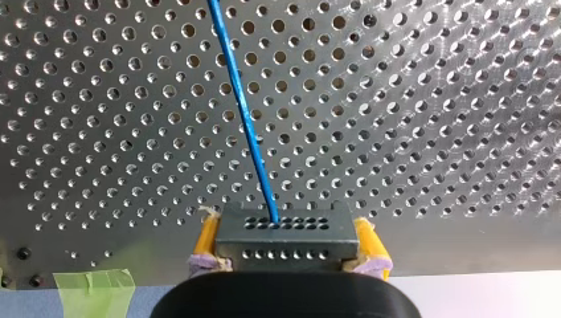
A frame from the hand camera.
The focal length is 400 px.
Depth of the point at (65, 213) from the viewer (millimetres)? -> It's roughly 331 mm from the lens.
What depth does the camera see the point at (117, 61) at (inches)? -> Estimated at 10.9 in.
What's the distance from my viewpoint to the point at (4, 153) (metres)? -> The point at (4, 153) sits about 0.306 m away.
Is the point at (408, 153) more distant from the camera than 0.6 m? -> no
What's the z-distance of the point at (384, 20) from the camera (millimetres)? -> Close to 264 mm.
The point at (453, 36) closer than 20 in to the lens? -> yes
